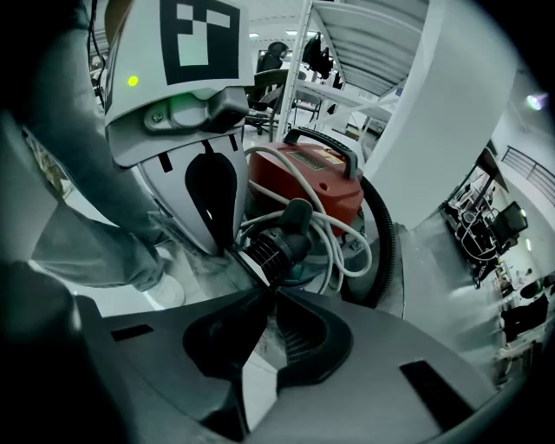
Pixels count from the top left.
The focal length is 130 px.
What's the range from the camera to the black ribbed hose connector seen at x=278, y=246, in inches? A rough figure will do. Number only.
5
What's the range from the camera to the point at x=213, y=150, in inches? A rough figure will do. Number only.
4
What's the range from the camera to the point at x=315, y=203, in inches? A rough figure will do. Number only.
6
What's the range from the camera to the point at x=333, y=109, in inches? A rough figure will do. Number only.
70
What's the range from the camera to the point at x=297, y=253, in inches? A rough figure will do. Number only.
6
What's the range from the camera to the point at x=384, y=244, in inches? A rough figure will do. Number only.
10
